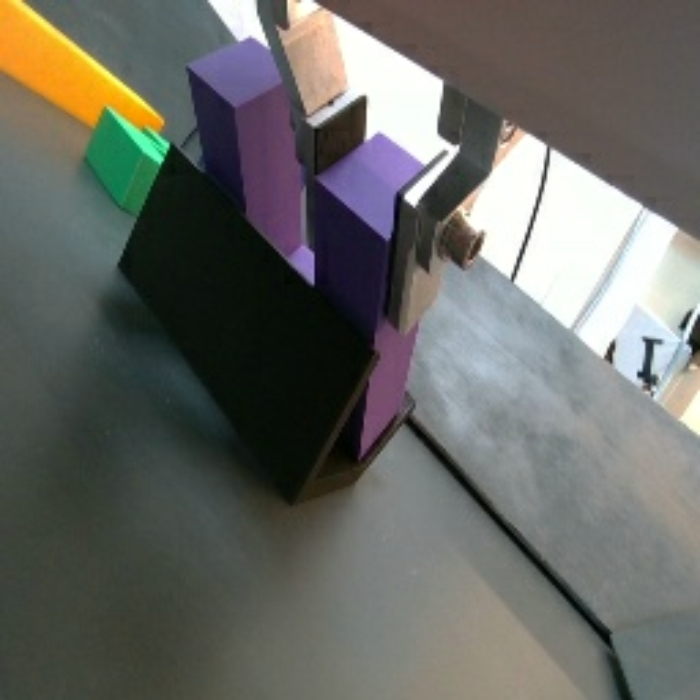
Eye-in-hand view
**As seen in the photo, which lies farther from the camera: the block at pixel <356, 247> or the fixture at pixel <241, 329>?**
the fixture

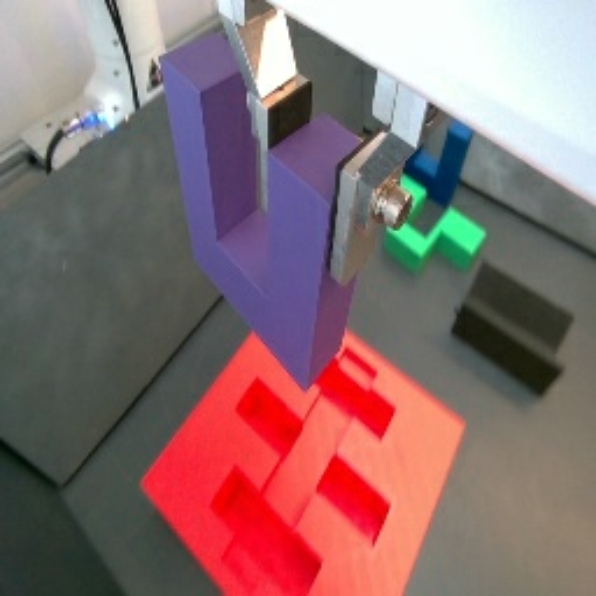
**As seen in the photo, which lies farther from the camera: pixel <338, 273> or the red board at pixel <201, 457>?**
the red board at pixel <201, 457>

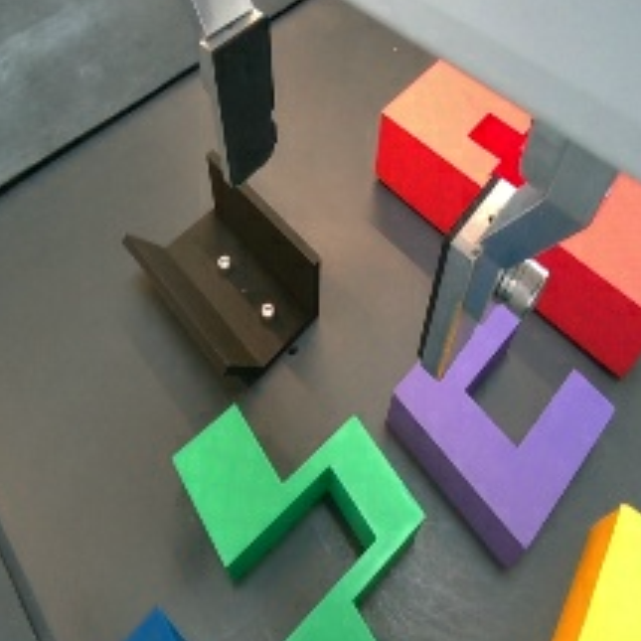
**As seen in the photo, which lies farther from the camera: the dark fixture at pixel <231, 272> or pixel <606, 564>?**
the dark fixture at pixel <231, 272>

